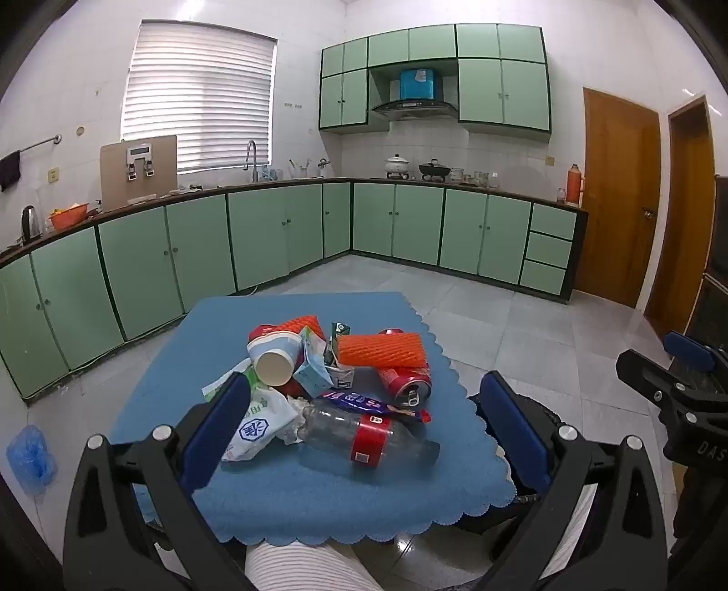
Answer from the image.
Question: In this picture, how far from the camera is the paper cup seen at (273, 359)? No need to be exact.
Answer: 0.3 metres.

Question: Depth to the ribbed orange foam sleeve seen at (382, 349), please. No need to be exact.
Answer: 0.4 metres.

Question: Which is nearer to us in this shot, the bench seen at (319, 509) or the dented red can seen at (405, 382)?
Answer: The bench.

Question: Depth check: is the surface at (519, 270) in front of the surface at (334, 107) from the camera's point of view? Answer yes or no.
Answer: Yes.

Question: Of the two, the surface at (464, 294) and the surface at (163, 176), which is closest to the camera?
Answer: The surface at (163, 176).

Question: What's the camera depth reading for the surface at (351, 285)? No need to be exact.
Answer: 2.1 metres.

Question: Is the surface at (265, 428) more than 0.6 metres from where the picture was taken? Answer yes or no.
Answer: No.

